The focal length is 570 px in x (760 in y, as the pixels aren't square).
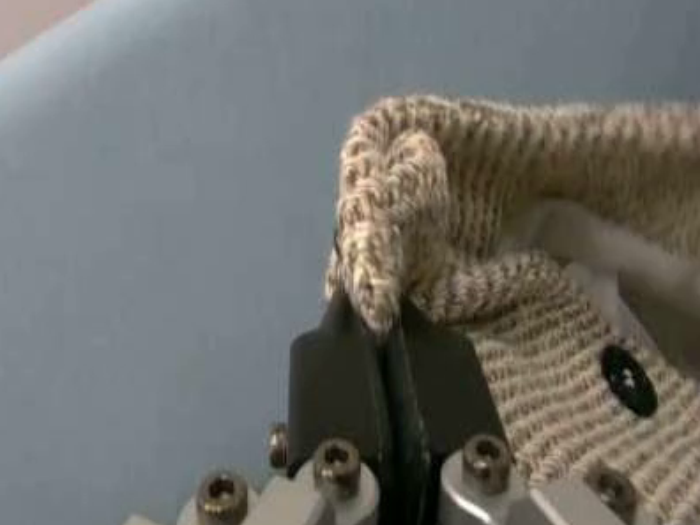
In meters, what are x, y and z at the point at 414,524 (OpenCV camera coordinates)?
(0.012, 0.036, 0.102)

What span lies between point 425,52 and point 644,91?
0.815 ft

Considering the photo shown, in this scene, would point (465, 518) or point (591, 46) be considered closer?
point (465, 518)

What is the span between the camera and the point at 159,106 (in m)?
0.51

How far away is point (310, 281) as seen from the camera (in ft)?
1.88

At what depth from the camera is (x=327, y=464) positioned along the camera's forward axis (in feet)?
0.31

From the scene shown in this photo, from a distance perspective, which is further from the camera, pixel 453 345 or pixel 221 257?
pixel 221 257

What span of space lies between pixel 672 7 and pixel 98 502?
70.3cm

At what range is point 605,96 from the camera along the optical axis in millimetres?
620

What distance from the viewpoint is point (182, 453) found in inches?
22.64

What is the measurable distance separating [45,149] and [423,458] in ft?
1.64

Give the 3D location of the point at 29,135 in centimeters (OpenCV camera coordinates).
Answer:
(-28.4, -8.4, 49.3)

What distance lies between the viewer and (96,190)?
0.51 metres

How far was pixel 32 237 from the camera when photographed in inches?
19.86

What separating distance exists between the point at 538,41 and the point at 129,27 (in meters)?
0.39

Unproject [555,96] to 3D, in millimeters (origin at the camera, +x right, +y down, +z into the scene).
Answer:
(206, -124, 602)

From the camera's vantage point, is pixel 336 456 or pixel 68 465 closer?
pixel 336 456

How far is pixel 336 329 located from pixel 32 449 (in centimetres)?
52.4

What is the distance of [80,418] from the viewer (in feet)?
1.77

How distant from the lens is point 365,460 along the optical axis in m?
0.10

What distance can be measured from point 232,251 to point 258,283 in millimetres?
35
